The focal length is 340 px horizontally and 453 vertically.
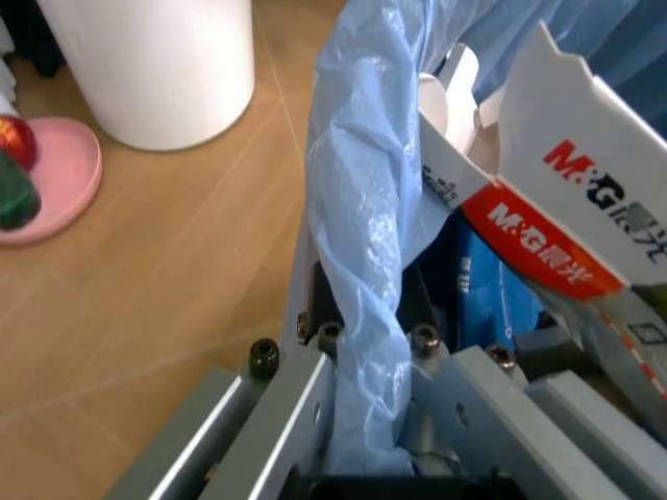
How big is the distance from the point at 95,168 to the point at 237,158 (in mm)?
244

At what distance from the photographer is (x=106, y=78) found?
52.0 centimetres

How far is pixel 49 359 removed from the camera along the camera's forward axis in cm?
47.2

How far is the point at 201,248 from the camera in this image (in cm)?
57.4

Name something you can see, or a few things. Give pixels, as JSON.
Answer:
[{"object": "blue carton", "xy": [499, 302]}, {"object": "red-and-white wrapper", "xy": [568, 224]}, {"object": "light-blue bag", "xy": [361, 240]}]

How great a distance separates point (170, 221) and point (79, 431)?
27.0cm

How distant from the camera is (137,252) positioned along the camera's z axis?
0.56m

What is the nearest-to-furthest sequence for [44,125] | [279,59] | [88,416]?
[88,416]
[44,125]
[279,59]

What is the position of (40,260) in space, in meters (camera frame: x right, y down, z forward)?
(-0.462, 0.010, 0.532)

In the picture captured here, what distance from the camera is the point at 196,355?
1.629ft

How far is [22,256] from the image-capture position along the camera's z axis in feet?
1.74

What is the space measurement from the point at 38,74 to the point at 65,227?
33.9cm

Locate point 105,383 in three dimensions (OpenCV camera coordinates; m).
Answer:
(-0.314, 0.138, 0.467)

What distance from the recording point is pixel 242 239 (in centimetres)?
59.0

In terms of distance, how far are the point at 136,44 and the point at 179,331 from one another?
1.067 feet

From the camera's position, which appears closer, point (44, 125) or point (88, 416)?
point (88, 416)

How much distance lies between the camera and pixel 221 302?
536 mm

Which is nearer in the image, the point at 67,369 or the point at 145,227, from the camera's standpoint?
the point at 67,369
